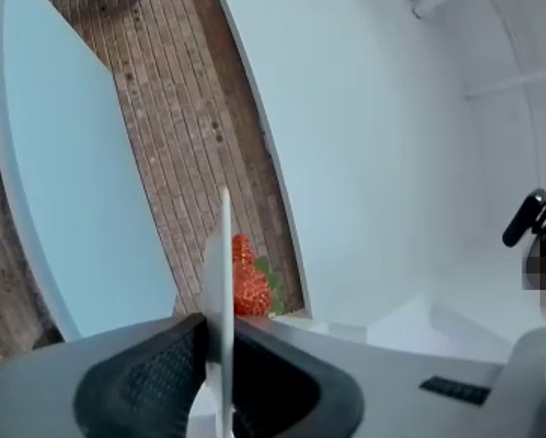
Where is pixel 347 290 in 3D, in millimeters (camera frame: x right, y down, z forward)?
(431, 403, 1298)

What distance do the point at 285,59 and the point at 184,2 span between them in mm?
670

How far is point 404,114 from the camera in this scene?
1257 millimetres

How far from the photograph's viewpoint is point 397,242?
1.370m

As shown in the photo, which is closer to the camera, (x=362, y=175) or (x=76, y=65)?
(x=76, y=65)

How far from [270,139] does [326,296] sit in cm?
87.6

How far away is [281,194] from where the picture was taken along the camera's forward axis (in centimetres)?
121.2

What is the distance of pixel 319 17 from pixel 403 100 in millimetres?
674

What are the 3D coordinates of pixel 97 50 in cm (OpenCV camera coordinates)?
(-85.8, -89.0, 76.8)

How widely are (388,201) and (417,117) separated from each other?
571 mm

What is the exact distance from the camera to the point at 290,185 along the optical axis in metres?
1.078

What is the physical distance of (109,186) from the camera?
23.39 inches

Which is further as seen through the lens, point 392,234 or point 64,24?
point 392,234

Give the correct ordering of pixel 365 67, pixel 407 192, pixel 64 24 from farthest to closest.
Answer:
pixel 407 192, pixel 365 67, pixel 64 24

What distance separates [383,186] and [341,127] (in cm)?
41.1

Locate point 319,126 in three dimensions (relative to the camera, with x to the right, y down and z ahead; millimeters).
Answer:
(236, -444, 1080)

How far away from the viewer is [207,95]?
100.9 centimetres

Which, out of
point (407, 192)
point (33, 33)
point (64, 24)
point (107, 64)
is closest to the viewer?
point (33, 33)

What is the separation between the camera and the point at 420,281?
1307 mm

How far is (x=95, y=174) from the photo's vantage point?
51.4 centimetres

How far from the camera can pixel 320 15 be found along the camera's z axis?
99.4cm

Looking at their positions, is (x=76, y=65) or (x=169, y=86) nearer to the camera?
(x=76, y=65)

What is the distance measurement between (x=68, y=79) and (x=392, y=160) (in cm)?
152.0
